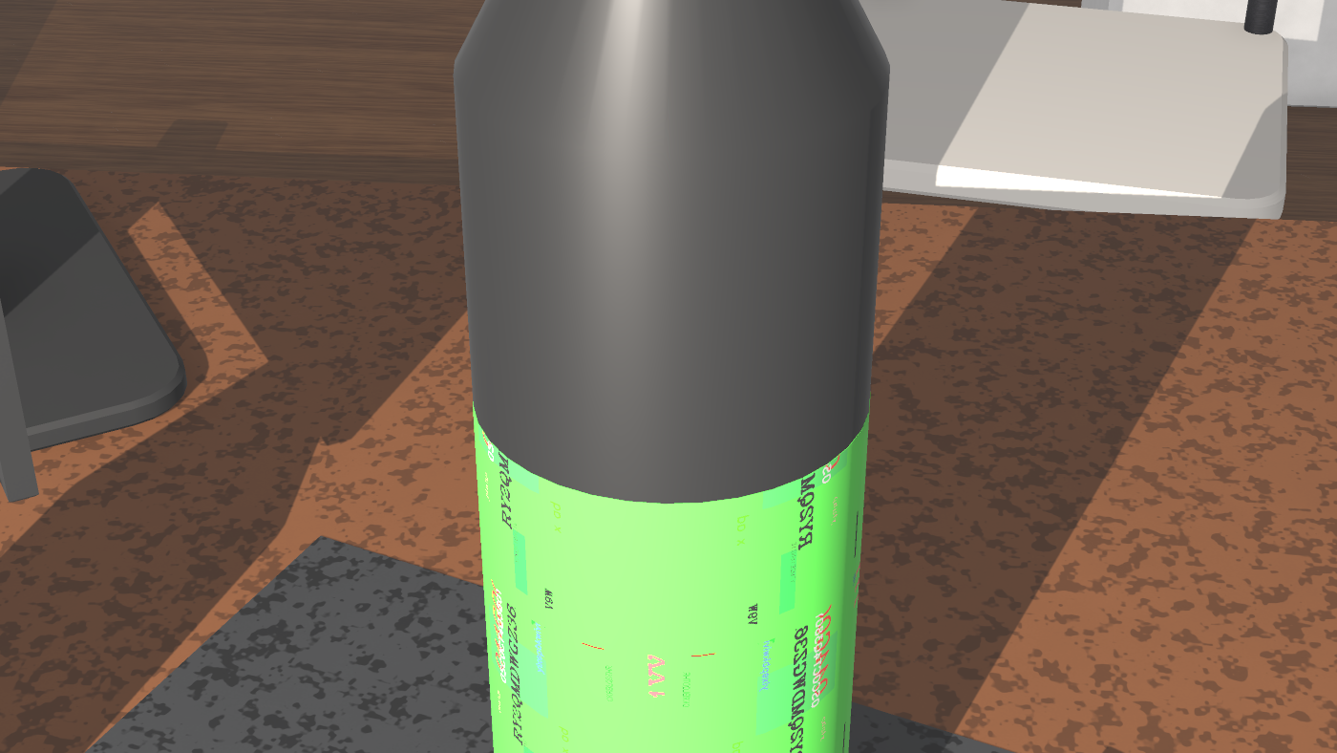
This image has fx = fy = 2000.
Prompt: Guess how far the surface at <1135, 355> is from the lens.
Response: 76.0cm.

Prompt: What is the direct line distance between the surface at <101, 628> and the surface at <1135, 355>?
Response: 39.0cm.

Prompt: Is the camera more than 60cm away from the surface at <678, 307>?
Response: Nope.

